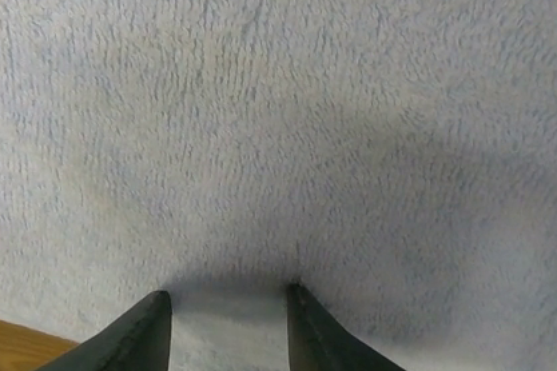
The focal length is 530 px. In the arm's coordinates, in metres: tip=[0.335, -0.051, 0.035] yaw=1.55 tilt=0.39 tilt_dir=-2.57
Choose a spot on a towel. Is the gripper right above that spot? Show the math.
Towel: pixel (400, 111)
Spot straight below the gripper: (232, 289)
Error right in the picture ≈ 0.039 m
Error up in the picture ≈ 0.057 m
Picture right, in the arm's axes = (cos(yaw), sin(yaw)) = (cos(1.55), sin(1.55)) = (0.021, 1.000)
Picture up, in the arm's axes = (-sin(yaw), cos(yaw)) = (-1.000, 0.021)
Move = error right × picture right + error up × picture up = 0.039 × (0.021, 1.000) + 0.057 × (-1.000, 0.021) = (-0.056, 0.040) m
Goal = tip + move = (0.335, -0.051) + (-0.056, 0.040) = (0.279, -0.011) m
Length of the move = √((-0.056)² + 0.040²) = 0.069 m
Lined up (within 0.02 m)? 0.069 ≥ 0.02, so no
